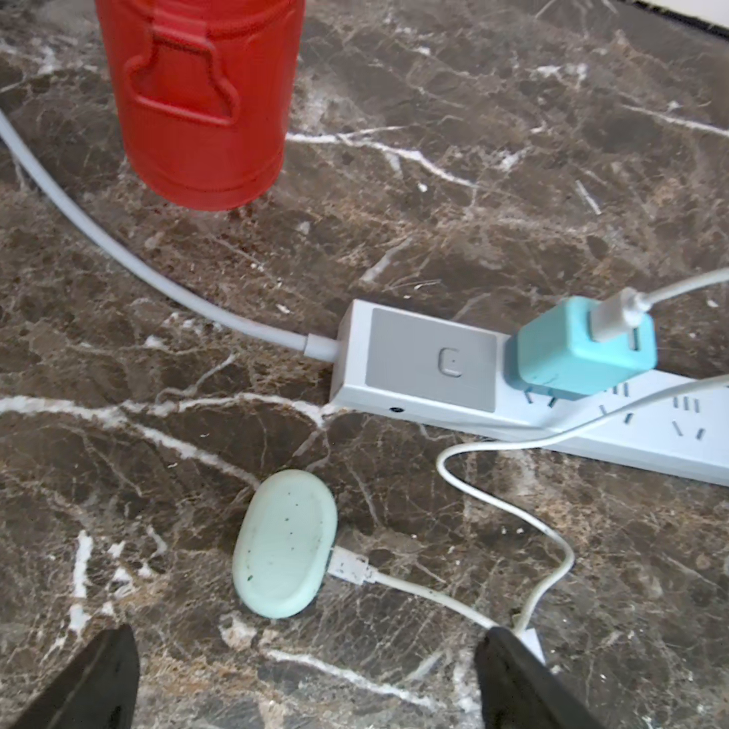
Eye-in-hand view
Poking the teal charger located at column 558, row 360 so it drifts away from the power strip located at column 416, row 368: left or right side, as the camera sees it?
=> Left
To check whether a tray fits between them, you run a ruler from the teal charger toward the power strip. Which way in the picture does it point, left or right?
=> Left
